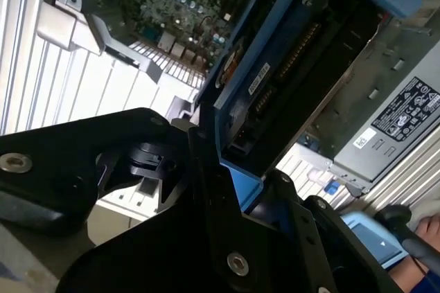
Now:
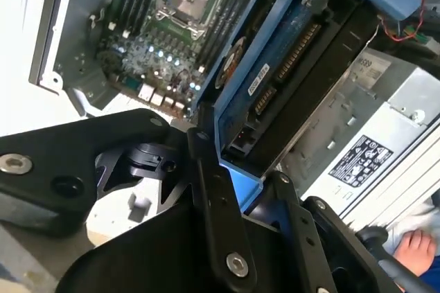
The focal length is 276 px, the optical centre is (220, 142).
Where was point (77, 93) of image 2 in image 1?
[96, 20]
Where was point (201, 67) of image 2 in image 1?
[228, 14]
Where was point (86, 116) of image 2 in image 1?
[106, 50]
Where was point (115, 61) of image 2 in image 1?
[132, 9]
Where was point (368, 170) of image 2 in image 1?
[416, 120]
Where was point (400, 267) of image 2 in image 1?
[427, 247]
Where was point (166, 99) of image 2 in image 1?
[187, 52]
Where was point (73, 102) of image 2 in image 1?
[92, 30]
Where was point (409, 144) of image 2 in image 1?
out of view
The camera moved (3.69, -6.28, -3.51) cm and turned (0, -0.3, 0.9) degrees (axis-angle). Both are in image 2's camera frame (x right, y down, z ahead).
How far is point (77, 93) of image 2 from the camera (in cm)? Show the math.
Match in image 1: (96, 20)
Lens distortion: small
Corrected for the turn = (96, 20) rotated by (0, 0.3, -0.9) degrees = (96, 22)
Disparity in y = 22 − 93 = -71 px
Pixels from centre = 22 − 142 = -120 px
Depth = (focal length × move down − pixels from centre × move ahead) / disparity = (276 × (-6.28) − (-120) × (-3.51)) / (-71) = (-1733.28 − 421.2) / (-71) = -2154.48 / (-71) = 30.3 cm
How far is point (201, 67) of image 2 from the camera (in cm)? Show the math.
Match in image 1: (228, 14)
Lens distortion: small
Corrected for the turn = (228, 14) rotated by (0, 0.3, -0.9) degrees = (227, 14)
Disparity in y = 14 − 67 = -53 px
Pixels from centre = 14 − 142 = -128 px
Depth = (focal length × move down − pixels from centre × move ahead) / disparity = (276 × (-6.28) − (-128) × (-3.51)) / (-53) = (-1733.28 − 449.28) / (-53) = -2182.56 / (-53) = 41.2 cm
